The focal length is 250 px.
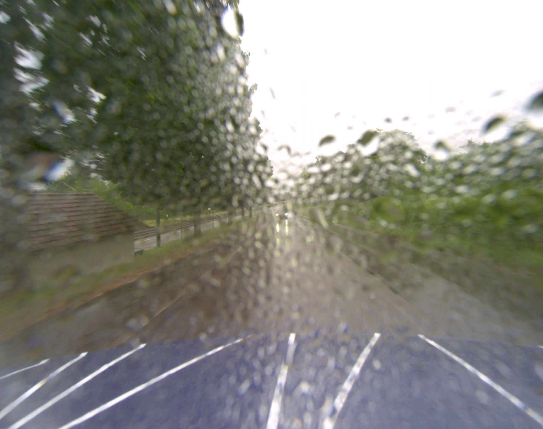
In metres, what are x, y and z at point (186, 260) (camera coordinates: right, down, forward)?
(-2.55, 1.39, 8.00)

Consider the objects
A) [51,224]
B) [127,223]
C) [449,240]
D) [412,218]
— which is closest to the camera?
[449,240]

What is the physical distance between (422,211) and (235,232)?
10.5m

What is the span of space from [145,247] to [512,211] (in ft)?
88.5

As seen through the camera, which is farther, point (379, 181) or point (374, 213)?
point (379, 181)

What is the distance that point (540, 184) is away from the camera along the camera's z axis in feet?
40.2

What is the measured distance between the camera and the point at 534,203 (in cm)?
551

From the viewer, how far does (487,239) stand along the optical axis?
21.8ft

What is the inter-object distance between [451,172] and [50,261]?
25447 mm

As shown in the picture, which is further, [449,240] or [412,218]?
[412,218]

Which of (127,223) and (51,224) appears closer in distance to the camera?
(51,224)

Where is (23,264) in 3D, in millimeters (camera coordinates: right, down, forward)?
(-4776, 963, 5369)

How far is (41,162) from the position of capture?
491 cm

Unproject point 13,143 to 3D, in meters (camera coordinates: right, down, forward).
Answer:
(-4.51, -1.27, 4.84)

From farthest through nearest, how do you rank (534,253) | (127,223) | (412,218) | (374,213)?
(374,213) → (127,223) → (412,218) → (534,253)

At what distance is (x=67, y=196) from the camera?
12748 millimetres

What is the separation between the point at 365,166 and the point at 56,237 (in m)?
34.2

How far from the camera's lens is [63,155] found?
5.07m

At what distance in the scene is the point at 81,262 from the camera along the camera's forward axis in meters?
10.7

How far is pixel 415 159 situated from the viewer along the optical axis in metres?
32.9

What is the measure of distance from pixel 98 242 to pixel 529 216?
46.4 ft

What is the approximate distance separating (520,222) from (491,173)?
12.3m

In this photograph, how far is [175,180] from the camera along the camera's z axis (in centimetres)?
958
